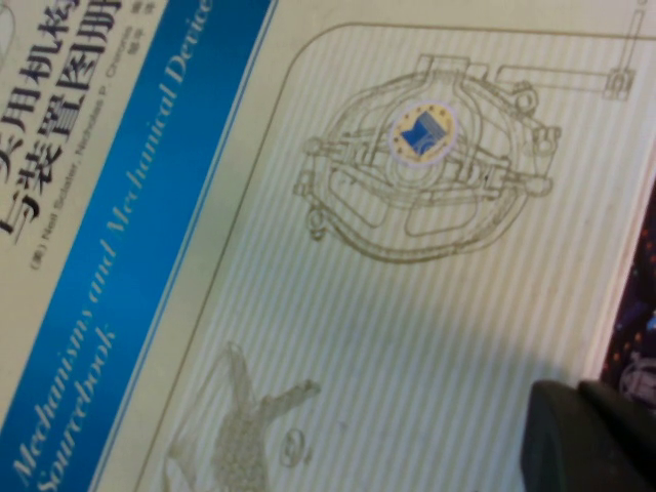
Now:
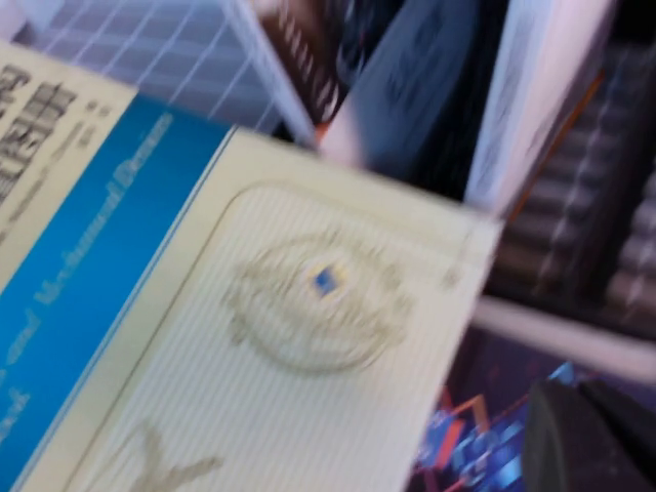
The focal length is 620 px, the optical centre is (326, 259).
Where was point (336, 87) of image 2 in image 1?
out of view
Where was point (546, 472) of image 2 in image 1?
on the gripper
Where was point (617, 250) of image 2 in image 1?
out of view
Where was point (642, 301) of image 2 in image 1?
out of view
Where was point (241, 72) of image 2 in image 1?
out of view
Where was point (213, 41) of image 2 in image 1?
out of view
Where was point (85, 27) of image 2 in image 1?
out of view
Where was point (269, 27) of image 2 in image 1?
out of view
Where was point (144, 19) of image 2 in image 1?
out of view
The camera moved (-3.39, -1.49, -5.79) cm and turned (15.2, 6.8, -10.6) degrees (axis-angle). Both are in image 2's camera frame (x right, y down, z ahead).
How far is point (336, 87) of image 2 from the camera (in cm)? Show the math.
Same point in image 1: out of view, so can't triangulate
Estimated depth ≈ 29.8 cm
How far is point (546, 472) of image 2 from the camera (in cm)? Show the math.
Same point in image 1: it moves with the camera, so can't triangulate
Estimated depth ≈ 10.3 cm
